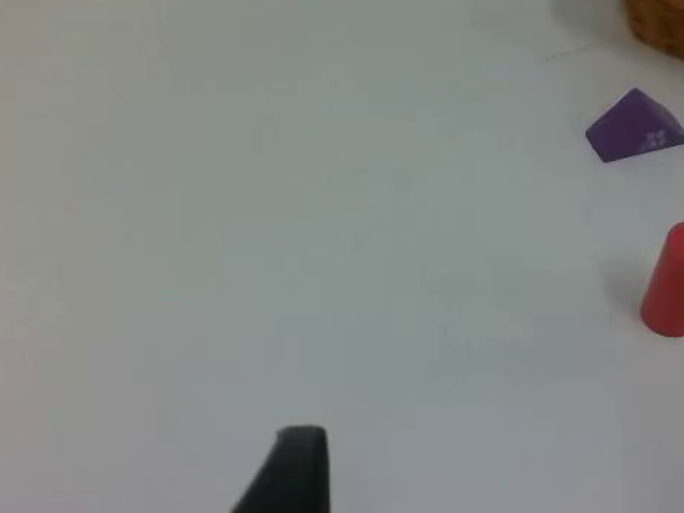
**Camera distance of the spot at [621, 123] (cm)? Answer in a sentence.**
Relative to the camera, the spot at [621, 123] sits at a depth of 57.0 cm.

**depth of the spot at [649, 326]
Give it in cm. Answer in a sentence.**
From the viewpoint of this photo, the spot at [649, 326] is 47.2 cm away.

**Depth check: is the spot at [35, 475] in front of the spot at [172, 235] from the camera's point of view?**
yes

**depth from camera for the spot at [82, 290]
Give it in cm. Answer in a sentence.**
The spot at [82, 290] appears at a camera distance of 50.7 cm.

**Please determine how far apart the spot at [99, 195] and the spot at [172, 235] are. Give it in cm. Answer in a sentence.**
A string stretched from the spot at [99, 195] to the spot at [172, 235] would measure 6.1 cm.

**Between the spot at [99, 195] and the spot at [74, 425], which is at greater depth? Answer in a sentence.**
Of the spot at [99, 195] and the spot at [74, 425], the more remote from the camera is the spot at [99, 195].

